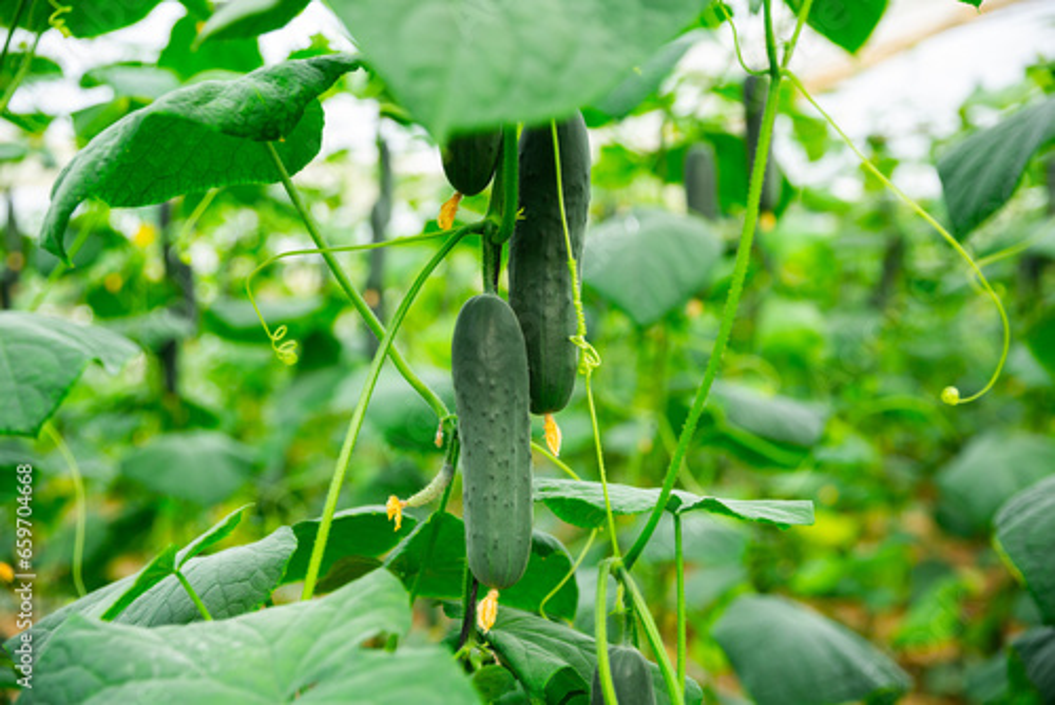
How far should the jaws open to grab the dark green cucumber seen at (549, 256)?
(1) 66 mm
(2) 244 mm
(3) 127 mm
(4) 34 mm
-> 4
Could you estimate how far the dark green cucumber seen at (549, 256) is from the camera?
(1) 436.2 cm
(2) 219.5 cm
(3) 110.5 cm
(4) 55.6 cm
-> 4
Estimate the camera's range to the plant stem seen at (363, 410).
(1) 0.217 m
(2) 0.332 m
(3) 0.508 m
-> 3
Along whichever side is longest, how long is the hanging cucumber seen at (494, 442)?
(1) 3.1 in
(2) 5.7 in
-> 2
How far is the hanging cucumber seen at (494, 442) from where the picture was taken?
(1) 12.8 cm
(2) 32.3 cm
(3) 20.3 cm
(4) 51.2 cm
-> 4
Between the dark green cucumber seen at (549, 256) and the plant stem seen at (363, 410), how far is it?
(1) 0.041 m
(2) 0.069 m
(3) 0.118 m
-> 3
